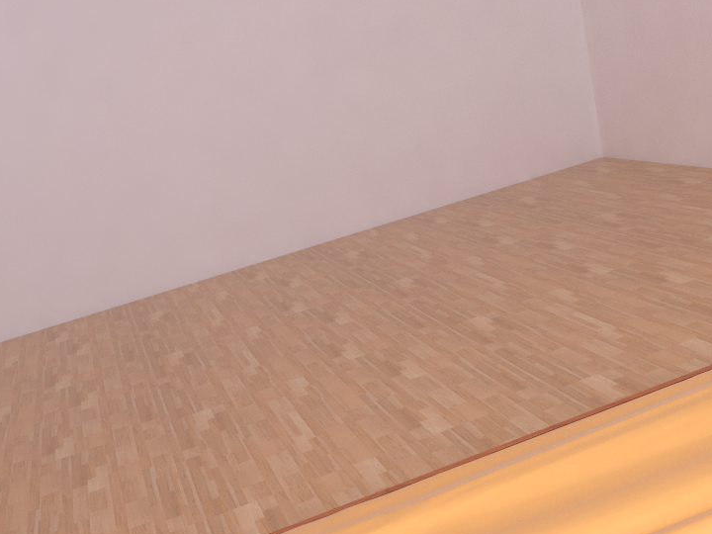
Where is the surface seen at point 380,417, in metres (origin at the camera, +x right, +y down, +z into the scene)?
(0.08, 0.49, 2.80)

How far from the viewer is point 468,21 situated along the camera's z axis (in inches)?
215

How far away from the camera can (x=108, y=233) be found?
4973 mm

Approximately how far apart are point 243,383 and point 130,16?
2.44m

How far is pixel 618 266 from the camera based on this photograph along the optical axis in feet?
12.1

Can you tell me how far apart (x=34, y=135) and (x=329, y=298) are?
1.91 metres

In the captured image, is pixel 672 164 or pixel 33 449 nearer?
pixel 33 449

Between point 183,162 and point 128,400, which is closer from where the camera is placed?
point 128,400

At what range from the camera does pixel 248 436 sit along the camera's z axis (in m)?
2.89

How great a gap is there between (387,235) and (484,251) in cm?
93

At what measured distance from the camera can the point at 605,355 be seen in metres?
2.87

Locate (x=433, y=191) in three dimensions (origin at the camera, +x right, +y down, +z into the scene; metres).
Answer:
(0.49, -0.48, 5.58)

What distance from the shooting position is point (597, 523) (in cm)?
142

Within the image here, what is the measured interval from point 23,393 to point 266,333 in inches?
44.4

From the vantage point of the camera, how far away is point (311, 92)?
5.21 metres

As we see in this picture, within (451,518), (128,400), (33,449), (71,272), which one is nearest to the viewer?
(451,518)

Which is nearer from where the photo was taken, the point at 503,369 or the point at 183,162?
the point at 503,369

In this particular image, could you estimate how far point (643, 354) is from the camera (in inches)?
111

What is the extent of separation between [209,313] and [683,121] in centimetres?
289

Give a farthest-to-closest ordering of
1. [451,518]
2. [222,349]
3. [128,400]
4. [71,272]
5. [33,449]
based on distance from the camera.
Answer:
[71,272] → [222,349] → [128,400] → [33,449] → [451,518]

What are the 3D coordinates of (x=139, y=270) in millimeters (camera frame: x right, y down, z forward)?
(-1252, 21, 5067)

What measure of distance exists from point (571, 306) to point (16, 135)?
3099 millimetres

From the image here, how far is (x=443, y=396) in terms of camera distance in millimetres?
2853
